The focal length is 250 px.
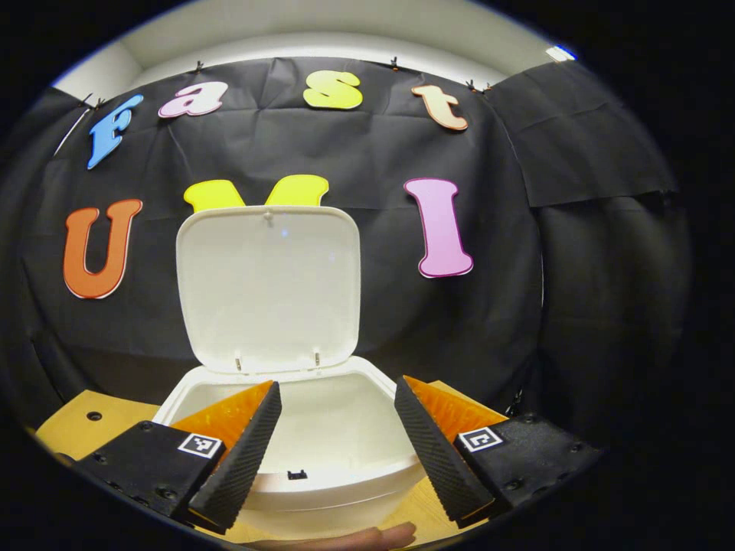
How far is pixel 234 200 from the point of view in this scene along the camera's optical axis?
51.1 cm

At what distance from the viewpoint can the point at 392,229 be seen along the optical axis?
626mm

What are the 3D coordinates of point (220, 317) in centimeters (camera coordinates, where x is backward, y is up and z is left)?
(-22.3, -5.0, 15.6)

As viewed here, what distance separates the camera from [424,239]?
624 millimetres

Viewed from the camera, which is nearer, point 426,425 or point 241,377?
point 426,425

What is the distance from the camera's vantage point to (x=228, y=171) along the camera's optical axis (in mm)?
504

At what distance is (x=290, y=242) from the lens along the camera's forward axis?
24.8 centimetres

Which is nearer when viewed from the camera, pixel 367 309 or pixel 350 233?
pixel 350 233

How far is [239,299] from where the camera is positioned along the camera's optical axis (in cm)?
23.1

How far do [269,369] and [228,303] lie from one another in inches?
3.92

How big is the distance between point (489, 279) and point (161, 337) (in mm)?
893

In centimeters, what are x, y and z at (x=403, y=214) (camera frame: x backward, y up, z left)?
(-62.5, 18.2, -9.9)

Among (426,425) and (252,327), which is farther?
(252,327)

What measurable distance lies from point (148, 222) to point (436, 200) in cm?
76.0

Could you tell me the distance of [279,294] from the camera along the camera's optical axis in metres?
0.250

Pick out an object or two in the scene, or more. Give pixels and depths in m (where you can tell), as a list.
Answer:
- white bin (341, 478)
- lid (269, 287): 0.244 m

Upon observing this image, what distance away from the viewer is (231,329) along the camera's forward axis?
230mm

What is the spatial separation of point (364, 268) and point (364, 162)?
352 millimetres
